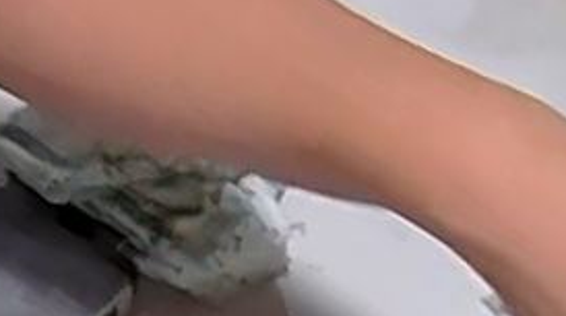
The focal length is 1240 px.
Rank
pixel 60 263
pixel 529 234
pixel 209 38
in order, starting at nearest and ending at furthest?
pixel 529 234 → pixel 209 38 → pixel 60 263

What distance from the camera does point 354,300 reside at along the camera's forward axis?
1.742 ft

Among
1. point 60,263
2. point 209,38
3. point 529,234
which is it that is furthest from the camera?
point 60,263

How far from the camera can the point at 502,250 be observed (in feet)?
1.017

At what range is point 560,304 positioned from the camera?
30.0 cm

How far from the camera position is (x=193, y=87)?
356 mm

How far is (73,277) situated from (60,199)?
0.041 m

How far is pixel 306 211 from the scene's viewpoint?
0.547 meters

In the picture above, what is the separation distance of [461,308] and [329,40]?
0.204 meters

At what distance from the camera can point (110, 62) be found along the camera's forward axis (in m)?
0.370

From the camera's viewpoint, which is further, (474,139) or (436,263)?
(436,263)

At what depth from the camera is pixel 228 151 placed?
361mm

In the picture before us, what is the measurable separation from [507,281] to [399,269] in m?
0.223

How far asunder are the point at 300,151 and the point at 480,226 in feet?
0.192

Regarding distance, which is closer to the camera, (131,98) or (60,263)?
(131,98)

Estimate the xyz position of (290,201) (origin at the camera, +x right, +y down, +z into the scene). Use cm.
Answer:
(0.3, 1.9, 54.2)

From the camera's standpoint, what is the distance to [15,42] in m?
0.383

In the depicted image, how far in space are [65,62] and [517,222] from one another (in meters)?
0.147

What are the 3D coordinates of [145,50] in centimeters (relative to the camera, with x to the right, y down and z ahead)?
(-4.0, -3.2, 36.6)

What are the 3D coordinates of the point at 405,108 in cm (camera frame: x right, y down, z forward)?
(3.3, -1.3, 33.3)

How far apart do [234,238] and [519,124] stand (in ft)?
0.672

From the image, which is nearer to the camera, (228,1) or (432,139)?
(432,139)

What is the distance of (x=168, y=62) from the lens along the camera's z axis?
361 millimetres
